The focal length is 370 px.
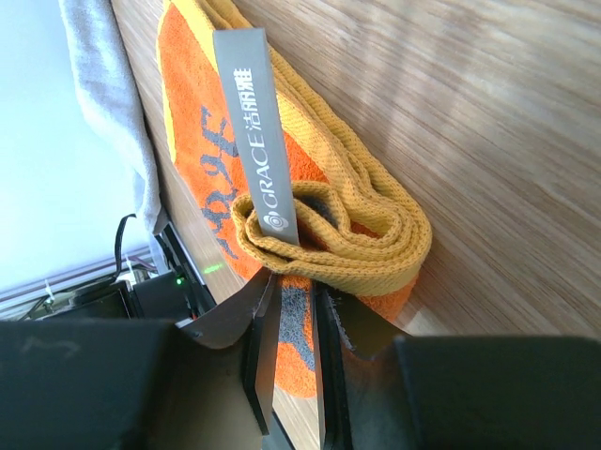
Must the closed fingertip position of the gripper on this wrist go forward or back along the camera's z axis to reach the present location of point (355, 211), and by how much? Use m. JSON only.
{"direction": "back", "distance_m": 0.043}

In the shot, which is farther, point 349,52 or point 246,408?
point 349,52

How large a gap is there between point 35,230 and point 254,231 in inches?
27.05

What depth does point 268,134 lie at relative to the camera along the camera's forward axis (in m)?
0.087

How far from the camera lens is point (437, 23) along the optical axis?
86mm

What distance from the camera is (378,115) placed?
111 mm

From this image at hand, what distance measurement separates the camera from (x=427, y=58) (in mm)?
91

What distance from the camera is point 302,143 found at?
0.119m

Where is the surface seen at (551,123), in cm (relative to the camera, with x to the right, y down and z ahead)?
(4.9, -2.0, 7.2)

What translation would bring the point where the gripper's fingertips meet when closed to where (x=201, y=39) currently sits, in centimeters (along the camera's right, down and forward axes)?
(-4.0, -9.6, 0.5)

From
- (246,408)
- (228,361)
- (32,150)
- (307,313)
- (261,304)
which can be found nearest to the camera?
(228,361)

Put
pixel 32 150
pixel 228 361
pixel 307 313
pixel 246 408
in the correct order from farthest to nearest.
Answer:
pixel 32 150
pixel 307 313
pixel 246 408
pixel 228 361

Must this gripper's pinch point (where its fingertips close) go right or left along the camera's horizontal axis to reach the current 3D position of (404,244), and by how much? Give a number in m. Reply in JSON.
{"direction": "right", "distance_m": 0.030}

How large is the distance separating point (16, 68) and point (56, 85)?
0.046 metres

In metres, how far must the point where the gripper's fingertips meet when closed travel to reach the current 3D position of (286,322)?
0.024

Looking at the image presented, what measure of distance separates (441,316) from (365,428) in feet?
0.222

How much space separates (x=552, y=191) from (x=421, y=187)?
0.035 meters

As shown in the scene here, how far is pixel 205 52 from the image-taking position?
0.520ft

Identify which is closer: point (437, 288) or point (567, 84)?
point (567, 84)

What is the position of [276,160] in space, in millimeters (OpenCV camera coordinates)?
(-6, -16, 92)

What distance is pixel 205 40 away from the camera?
5.95 inches

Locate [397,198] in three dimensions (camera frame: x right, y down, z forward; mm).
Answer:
(28, -8, 108)

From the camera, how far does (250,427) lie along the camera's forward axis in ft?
0.260

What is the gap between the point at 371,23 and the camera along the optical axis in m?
0.102

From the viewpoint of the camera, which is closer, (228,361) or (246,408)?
(228,361)

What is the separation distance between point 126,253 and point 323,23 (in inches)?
30.04

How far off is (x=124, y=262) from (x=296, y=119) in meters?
0.729
